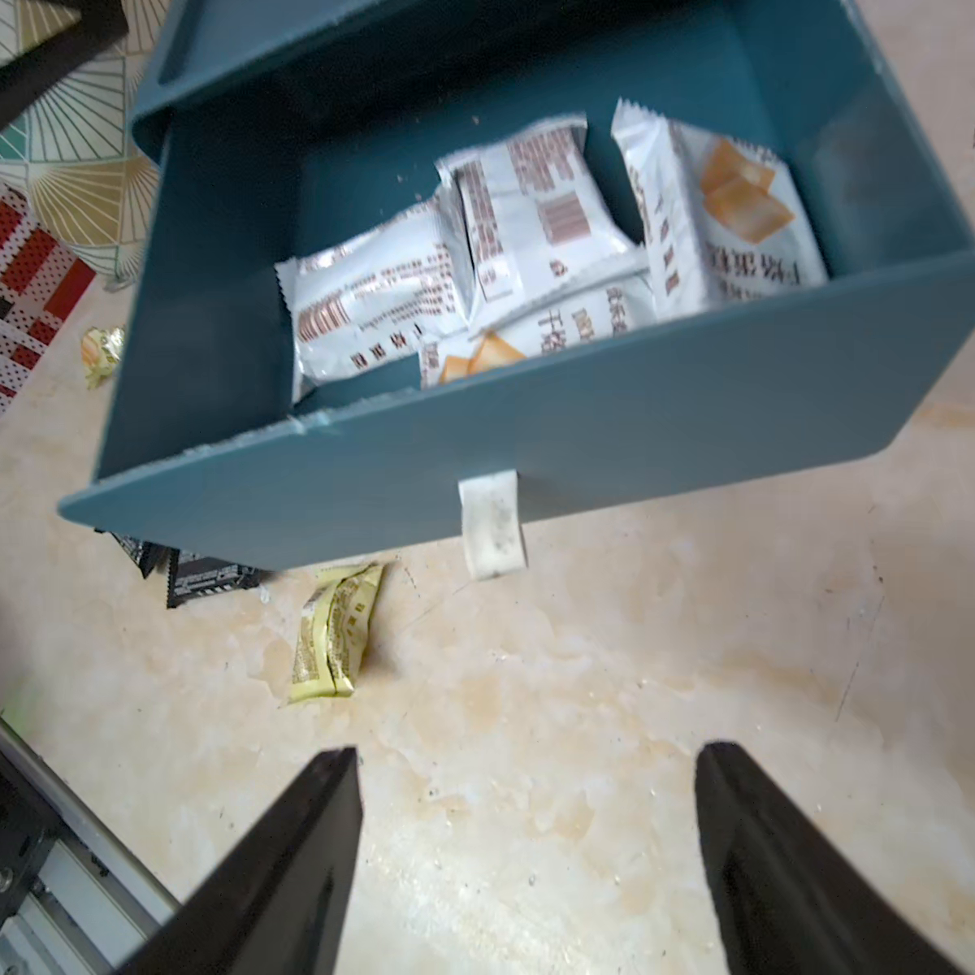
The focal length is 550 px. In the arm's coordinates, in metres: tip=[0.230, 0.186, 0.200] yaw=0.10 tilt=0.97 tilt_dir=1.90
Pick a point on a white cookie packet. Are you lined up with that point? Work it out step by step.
White cookie packet: pixel (377, 296)
Where the gripper would land if lowered straight down: (647, 782)
Gap right in the image ≈ -0.050 m
Gap up in the image ≈ 0.126 m
Image right, in the arm's axes = (cos(yaw), sin(yaw)) = (cos(0.10), sin(0.10)) = (0.995, 0.100)
Image up, in the arm's axes = (-sin(yaw), cos(yaw)) = (-0.100, 0.995)
Move = gap right · image right + gap up · image up = -0.050 · (0.995, 0.100) + 0.126 · (-0.100, 0.995) = (-0.062, 0.120) m
Goal = tip + move = (0.230, 0.186) + (-0.062, 0.120) = (0.168, 0.306) m
Length of the move = √((-0.062)² + 0.120²) = 0.135 m
Lined up (within 0.02 m)? 0.135 ≥ 0.02, so no
